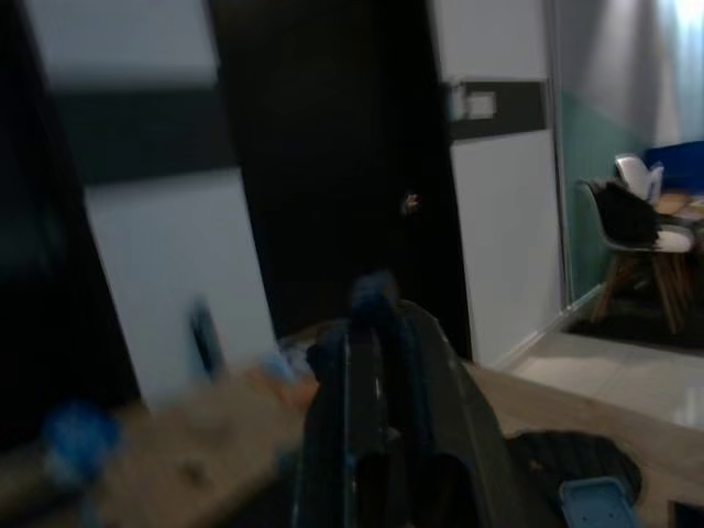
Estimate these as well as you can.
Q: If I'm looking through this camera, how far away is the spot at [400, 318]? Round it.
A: 9 cm.
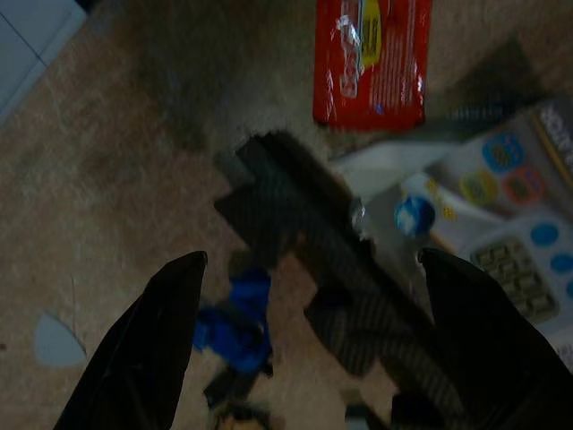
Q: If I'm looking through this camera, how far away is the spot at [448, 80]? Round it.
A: 13 cm.
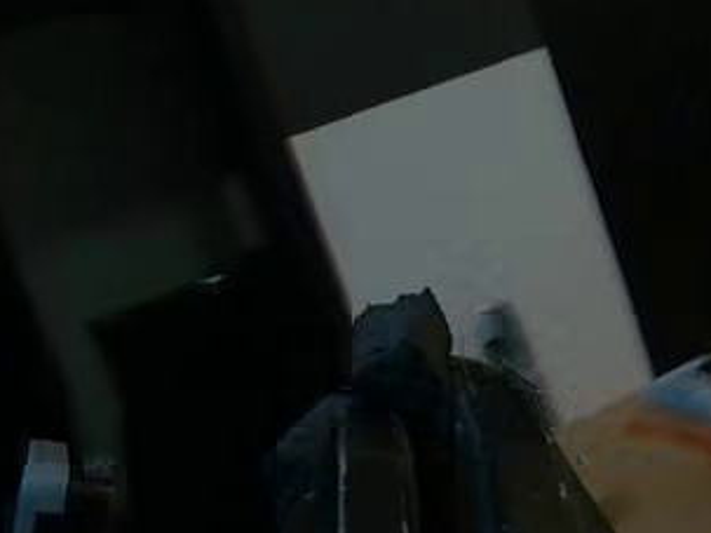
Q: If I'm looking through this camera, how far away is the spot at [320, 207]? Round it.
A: 99 cm.
